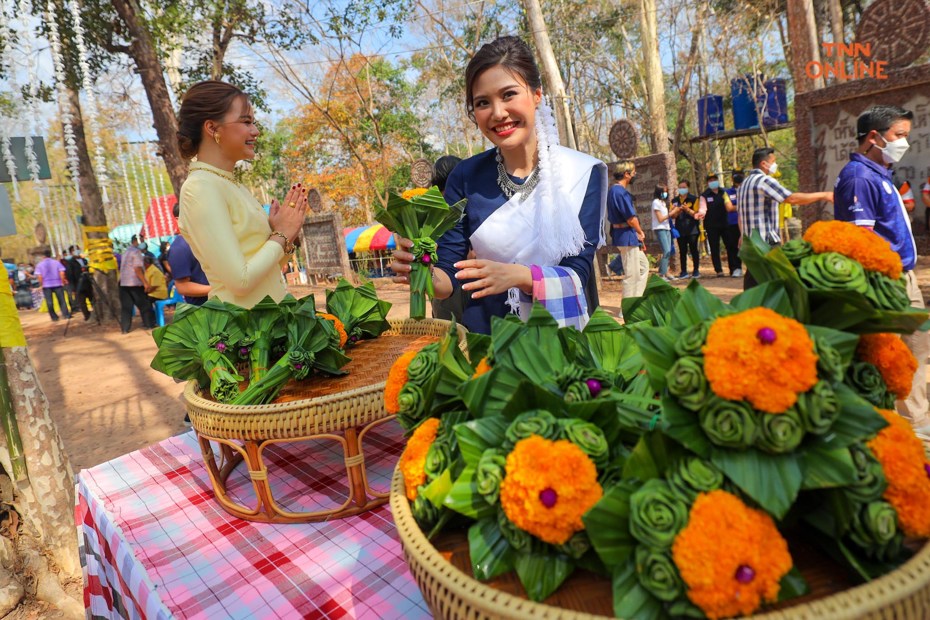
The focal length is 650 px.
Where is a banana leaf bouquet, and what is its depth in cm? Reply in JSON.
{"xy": [422, 233], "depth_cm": 116.3}
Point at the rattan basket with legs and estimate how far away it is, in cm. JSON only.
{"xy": [307, 422], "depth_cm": 101.1}
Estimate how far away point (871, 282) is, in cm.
66.7
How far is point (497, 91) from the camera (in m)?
1.218
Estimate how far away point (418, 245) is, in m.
1.161
